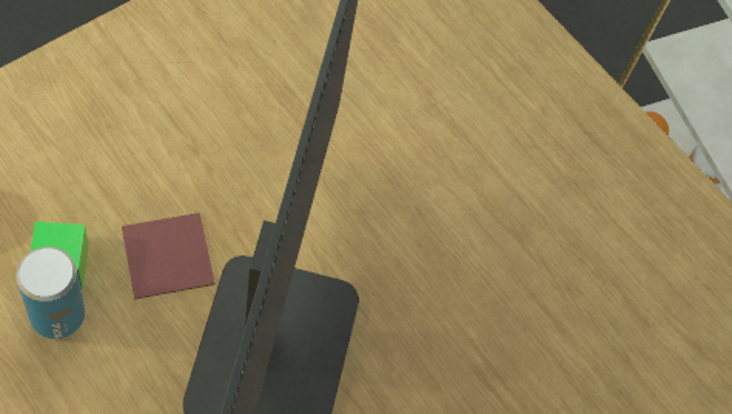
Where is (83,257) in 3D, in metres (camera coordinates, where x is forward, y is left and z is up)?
(1.483, 0.337, -0.061)

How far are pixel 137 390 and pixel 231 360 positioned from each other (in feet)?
0.373

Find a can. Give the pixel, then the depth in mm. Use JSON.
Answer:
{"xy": [51, 291], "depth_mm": 1358}

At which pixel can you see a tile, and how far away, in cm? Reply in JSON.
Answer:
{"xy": [167, 256], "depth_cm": 152.2}

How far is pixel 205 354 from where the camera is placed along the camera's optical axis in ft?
4.802

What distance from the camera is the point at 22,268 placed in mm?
1367

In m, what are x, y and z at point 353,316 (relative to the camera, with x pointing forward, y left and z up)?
(1.508, 0.015, -0.131)

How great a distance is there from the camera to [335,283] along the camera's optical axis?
5.002 feet

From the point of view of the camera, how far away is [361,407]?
1467 mm

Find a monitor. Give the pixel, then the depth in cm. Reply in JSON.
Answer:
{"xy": [305, 316], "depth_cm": 150.1}

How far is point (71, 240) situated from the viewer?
4.782 ft

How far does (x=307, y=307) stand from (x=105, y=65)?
435 millimetres

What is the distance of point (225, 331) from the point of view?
1.480 meters

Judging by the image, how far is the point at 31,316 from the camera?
141.4 cm

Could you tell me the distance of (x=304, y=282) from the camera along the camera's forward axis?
59.88 inches
